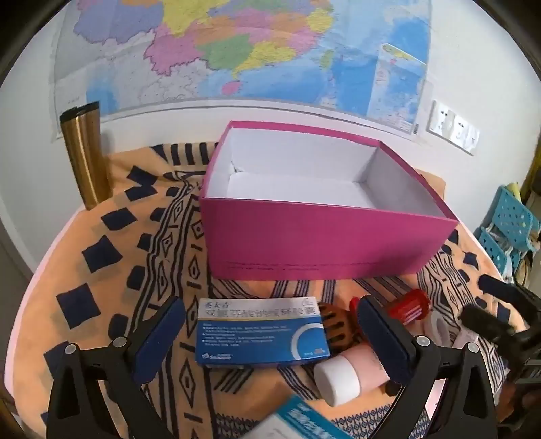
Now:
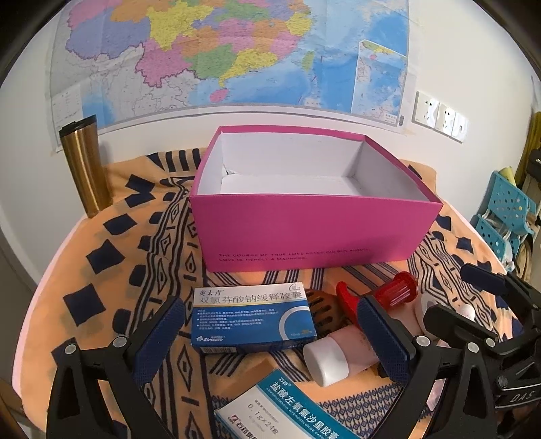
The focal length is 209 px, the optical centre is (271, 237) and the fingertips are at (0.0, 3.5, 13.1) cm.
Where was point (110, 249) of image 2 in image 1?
[107, 246]
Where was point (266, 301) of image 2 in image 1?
[278, 316]
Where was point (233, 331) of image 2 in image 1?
[242, 349]
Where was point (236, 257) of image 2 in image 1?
[245, 265]
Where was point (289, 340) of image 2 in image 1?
[301, 360]
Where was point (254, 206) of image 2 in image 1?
[267, 213]
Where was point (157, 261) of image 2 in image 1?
[158, 264]
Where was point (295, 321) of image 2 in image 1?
[308, 340]
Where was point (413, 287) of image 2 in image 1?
[425, 306]
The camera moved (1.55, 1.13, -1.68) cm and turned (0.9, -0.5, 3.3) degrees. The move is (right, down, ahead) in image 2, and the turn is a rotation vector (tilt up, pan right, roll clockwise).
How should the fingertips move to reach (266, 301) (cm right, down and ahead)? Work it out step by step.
Same point in image 1: (278, 316)
Lens distortion: small
Corrected for the turn = (278, 316) rotated by (-0.9, 0.5, -3.3) degrees = (285, 319)
Disparity in x = 285 - 266 = 19 px
Pixels from centre = 285 - 271 = 14 px
Depth = (focal length * move right - pixels from centre * move ahead) / disparity = (209 * 1.55 - 14 * (-1.68)) / 19 = (323.95 - (-23.52)) / 19 = 347.47 / 19 = 18.3 cm
Right of the camera ≈ -0.4 cm
Down from the camera ≈ 5.8 cm
From the fingertips = (right, down, depth) - fingertips = (-0.4, 5.8, 18.3) - (0.0, 3.5, 13.1) = (-0.4, 2.3, 5.2) cm
Is that point where the fingertips would close? no
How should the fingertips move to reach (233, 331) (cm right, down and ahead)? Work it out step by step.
Same point in image 1: (242, 349)
Lens distortion: too large to triangulate
Estimated depth ≈ 16.0 cm
Right of the camera ≈ -3.2 cm
Down from the camera ≈ 7.9 cm
From the fingertips = (right, down, depth) - fingertips = (-3.2, 7.9, 16.0) - (0.0, 3.5, 13.1) = (-3.2, 4.4, 2.9) cm
Is that point where the fingertips would close? no
